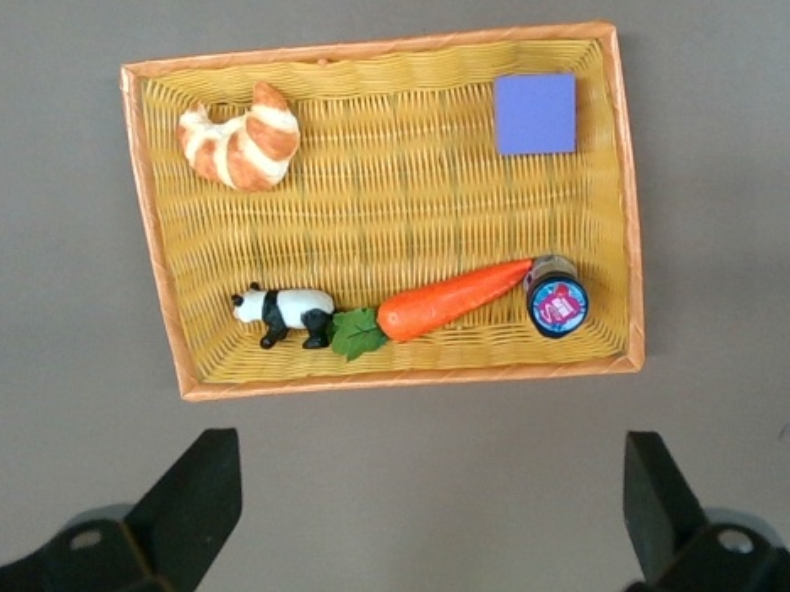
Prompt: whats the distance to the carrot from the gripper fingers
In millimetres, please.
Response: 397 mm

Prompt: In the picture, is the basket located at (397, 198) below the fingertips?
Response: no

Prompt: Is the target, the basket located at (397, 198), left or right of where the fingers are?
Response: left

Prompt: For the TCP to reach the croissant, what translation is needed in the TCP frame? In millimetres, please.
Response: left: 177 mm, up: 87 mm and forward: 376 mm

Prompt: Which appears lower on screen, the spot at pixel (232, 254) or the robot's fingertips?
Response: the robot's fingertips

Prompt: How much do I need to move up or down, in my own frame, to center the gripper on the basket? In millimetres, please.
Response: up: 48 mm

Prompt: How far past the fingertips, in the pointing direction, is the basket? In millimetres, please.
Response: 422 mm

